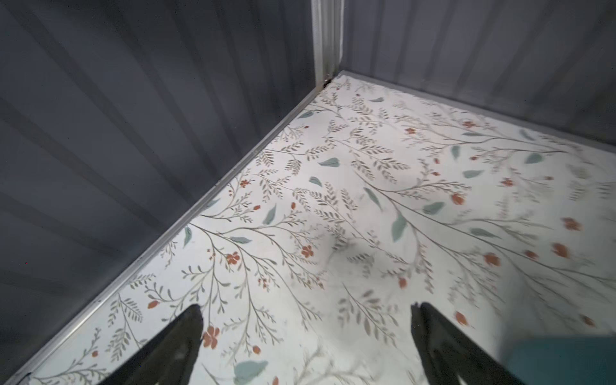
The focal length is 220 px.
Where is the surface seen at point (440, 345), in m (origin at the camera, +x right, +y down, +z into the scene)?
(0.046, 0.049, 0.075)

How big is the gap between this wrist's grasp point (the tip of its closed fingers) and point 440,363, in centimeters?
5.2

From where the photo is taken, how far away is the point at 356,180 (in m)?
0.306

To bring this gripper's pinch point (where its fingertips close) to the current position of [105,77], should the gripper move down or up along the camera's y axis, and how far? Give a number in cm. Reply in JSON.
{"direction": "up", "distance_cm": 15.7}

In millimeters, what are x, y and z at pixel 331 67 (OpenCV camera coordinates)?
(52, -267, 491)

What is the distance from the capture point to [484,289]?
220 mm

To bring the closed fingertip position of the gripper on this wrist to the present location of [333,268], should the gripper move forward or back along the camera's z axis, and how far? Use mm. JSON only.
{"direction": "forward", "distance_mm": 150}

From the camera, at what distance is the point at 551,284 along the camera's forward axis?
0.713 feet

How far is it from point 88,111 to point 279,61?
0.284 m

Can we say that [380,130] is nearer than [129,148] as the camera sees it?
No

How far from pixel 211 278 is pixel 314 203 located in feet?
0.493

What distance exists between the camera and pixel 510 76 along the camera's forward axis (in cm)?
34.3

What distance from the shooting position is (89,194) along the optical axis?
0.240 metres

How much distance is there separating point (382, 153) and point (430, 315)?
0.276 metres

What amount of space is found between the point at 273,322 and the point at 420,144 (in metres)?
0.306

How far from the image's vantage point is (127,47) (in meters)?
0.216

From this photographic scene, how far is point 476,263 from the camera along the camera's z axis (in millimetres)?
234

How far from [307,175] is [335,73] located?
0.995 ft

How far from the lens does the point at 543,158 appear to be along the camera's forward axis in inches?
11.79

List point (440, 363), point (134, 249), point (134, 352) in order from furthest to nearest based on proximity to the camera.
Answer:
point (134, 249)
point (134, 352)
point (440, 363)

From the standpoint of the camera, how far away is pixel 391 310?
0.217 meters

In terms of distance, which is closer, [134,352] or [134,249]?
[134,352]

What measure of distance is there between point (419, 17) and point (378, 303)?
0.422 meters

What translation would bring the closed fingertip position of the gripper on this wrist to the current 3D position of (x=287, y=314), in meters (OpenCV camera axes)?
(-0.020, 0.067, 0.128)

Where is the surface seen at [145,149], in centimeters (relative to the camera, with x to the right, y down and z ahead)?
(-20.3, -5.0, 26.8)

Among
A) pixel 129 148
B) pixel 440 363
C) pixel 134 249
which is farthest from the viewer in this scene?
pixel 134 249

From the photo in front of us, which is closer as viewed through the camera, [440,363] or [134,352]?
[440,363]
